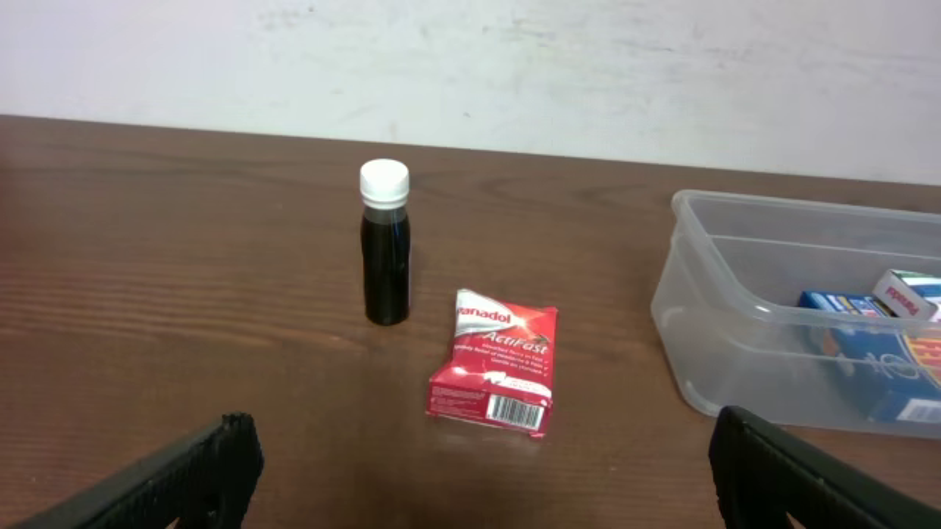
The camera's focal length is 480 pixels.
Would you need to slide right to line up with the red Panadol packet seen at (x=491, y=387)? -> Yes.
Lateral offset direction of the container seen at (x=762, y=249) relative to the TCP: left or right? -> Right.
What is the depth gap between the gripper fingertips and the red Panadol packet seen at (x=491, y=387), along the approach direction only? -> 14 centimetres.
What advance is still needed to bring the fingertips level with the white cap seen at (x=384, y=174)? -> 21 centimetres.
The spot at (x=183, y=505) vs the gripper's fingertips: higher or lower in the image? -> The spot at (x=183, y=505) is lower in the image.
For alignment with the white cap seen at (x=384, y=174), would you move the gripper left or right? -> Left.
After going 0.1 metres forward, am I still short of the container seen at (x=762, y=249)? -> Yes.
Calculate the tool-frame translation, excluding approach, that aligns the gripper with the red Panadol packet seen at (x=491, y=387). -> 1 centimetre right, 11 centimetres down.
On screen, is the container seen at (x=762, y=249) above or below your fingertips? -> The container seen at (x=762, y=249) appears above the fingertips in the frame.
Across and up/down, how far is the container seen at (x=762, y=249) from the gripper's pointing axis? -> Move 20 centimetres right and 7 centimetres down.
